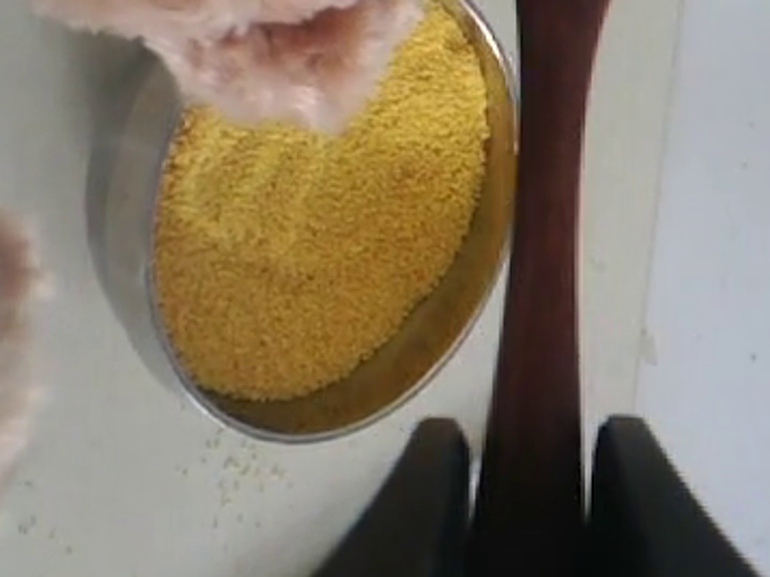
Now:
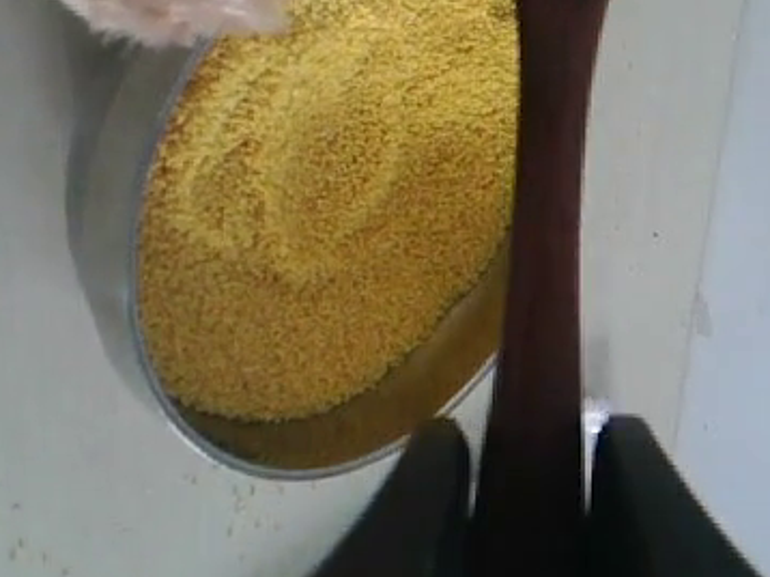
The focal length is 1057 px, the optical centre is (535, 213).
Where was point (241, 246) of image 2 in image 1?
[235, 239]
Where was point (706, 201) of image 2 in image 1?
[647, 238]
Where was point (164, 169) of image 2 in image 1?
[173, 165]
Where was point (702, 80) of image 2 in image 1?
[638, 126]
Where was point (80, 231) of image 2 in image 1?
[100, 220]
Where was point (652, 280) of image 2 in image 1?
[600, 310]
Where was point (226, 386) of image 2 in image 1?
[220, 365]
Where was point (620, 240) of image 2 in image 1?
hidden
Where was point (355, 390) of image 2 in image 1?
[332, 378]
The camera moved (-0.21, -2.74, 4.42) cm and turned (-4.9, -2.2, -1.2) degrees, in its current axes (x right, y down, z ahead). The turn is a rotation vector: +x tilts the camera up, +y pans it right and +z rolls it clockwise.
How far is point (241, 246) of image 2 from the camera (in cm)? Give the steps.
Same point in image 1: (235, 239)
Lens distortion: small
With the camera's turn undone = (235, 239) rotated by (4.9, 2.2, 1.2) degrees = (278, 143)
Shift in y = 143 - 246 = -103 px
Pixels from centre = 143 - 213 = -70 px
Depth = (focal length * move down - pixels from centre * move ahead) / shift = (1057 * (-2.74) - (-70) * 4.42) / (-103) = (-2896.18 - (-309.4)) / (-103) = -2586.78 / (-103) = 25.1 cm
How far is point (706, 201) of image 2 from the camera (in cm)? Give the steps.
Same point in image 1: (647, 238)
Lens distortion: small
With the camera's turn undone = (647, 238) rotated by (4.9, 2.2, 1.2) degrees = (689, 150)
Shift in y = 150 - 201 = -51 px
Pixels from centre = 150 - 213 = -63 px
Depth = (focal length * move down - pixels from centre * move ahead) / shift = (1057 * (-2.74) - (-63) * 4.42) / (-51) = (-2896.18 - (-278.46)) / (-51) = -2617.72 / (-51) = 51.3 cm
